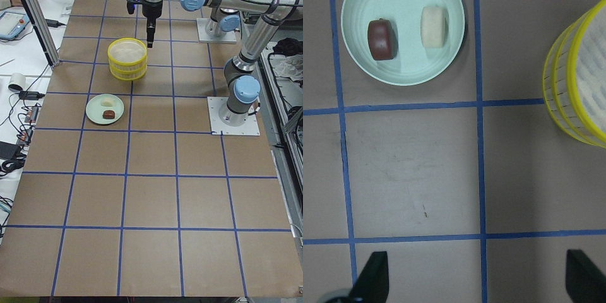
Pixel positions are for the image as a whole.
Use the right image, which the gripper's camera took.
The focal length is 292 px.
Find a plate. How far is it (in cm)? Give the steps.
Pixel: (403, 73)
Edge pixels: (344, 42), (461, 42)
Size in the image = 461 - 344 = 117 px
Actual size ≈ 18.9 cm
Depth = focal length × actual size / size in the image = 292 × 18.9 / 117 = 47.2 cm
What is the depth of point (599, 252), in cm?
52.8
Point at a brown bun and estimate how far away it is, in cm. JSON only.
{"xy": [381, 38], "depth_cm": 45.8}
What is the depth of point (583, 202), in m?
0.519
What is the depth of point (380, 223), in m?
0.530
